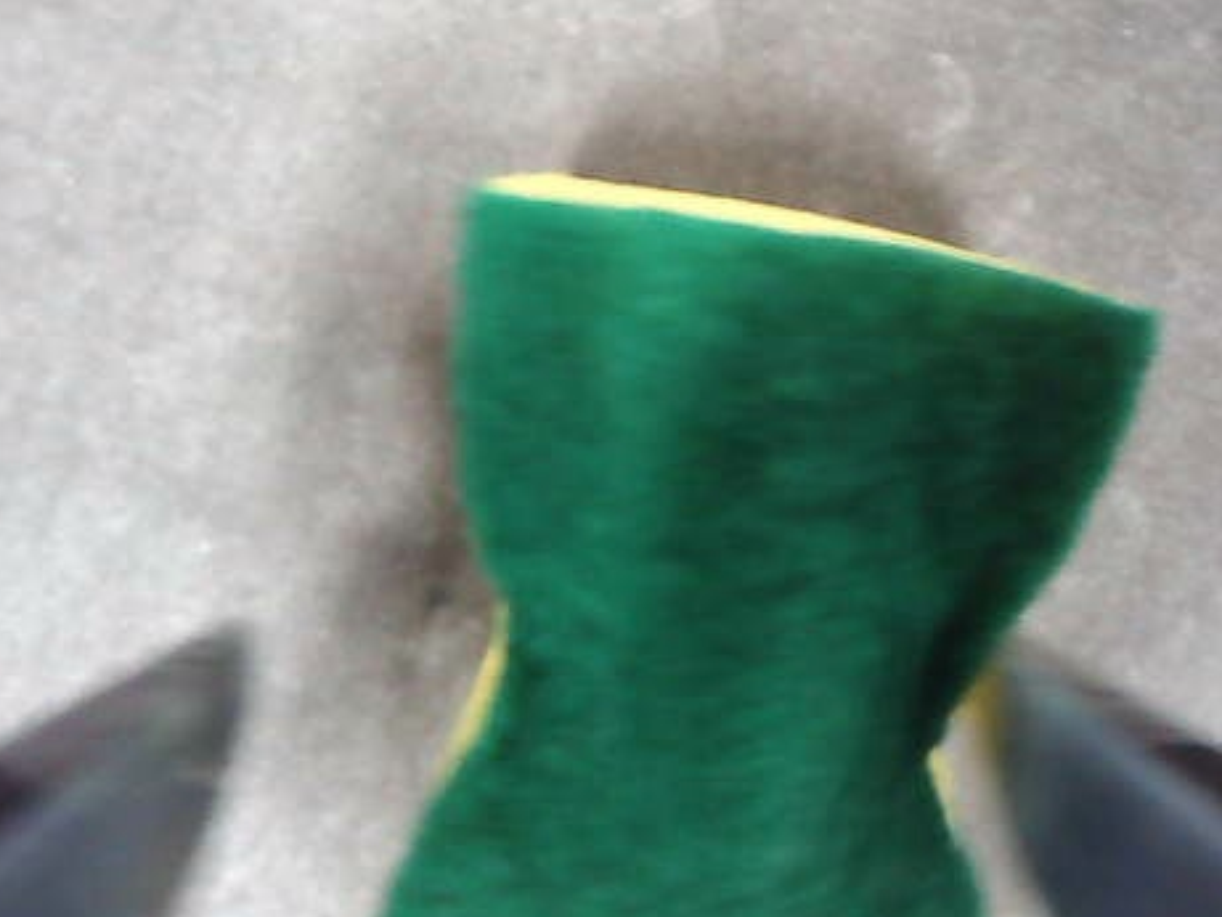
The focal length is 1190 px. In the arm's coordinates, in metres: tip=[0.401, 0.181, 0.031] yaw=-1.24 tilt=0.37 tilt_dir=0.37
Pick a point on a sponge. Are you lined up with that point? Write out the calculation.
Sponge: pixel (785, 454)
Where the gripper would land: (613, 648)
Offset right in the picture ≈ 0.015 m
Offset up in the picture ≈ 0.023 m
Picture right, in the arm's axes = (cos(yaw), sin(yaw)) = (cos(-1.24), sin(-1.24)) = (0.325, -0.946)
Picture up, in the arm's axes = (-sin(yaw), cos(yaw)) = (0.946, 0.325)
Move = offset right × picture right + offset up × picture up = 0.015 × (0.325, -0.946) + 0.023 × (0.946, 0.325) = (0.027, -0.007) m
Target = tip + move = (0.401, 0.181) + (0.027, -0.007) = (0.428, 0.174) m
Distance to move = √(0.027² + (-0.007)²) = 0.028 m
Lined up (within 0.02 m)? 0.028 ≥ 0.02, so no
